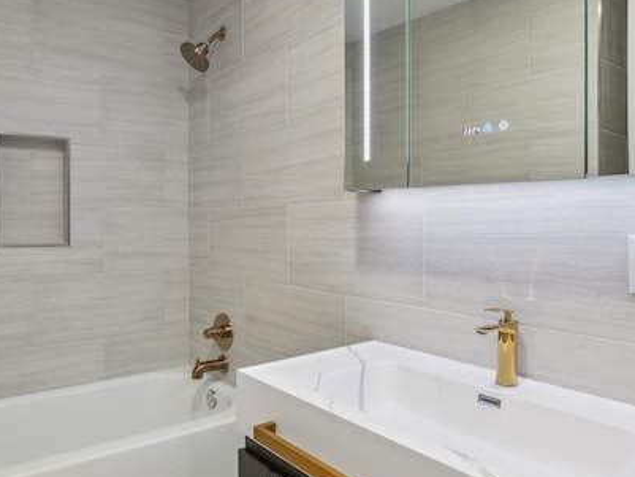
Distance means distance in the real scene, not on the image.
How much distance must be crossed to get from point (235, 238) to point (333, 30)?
98 cm

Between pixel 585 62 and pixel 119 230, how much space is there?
2013 mm

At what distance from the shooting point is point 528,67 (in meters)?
1.25

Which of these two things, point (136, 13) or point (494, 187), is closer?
point (494, 187)

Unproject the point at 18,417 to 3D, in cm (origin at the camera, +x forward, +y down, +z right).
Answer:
(213, 76, -128)

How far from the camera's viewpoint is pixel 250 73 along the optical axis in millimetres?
2187

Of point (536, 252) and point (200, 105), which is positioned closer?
point (536, 252)

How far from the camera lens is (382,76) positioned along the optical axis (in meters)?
1.56

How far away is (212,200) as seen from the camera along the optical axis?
96.8 inches

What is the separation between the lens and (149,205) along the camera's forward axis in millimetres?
2521

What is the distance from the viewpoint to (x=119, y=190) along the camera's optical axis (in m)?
2.43

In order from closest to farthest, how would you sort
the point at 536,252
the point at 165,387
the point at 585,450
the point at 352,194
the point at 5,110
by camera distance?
the point at 585,450, the point at 536,252, the point at 352,194, the point at 5,110, the point at 165,387

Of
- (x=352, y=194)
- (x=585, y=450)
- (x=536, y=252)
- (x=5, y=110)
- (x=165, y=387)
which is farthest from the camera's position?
(x=165, y=387)

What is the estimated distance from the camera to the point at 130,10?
7.97 ft

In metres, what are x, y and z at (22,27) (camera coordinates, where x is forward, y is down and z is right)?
(2.13, -0.91, -1.27)

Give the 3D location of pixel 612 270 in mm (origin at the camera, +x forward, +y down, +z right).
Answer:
(1165, 65, 616)

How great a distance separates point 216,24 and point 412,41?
50.8 inches

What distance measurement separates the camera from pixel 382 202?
1.63 metres

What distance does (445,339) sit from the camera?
1.47 m

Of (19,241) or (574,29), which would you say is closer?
(574,29)

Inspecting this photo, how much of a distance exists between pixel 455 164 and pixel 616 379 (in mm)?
601

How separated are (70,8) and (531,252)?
2172 millimetres

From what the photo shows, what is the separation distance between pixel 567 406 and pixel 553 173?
50cm
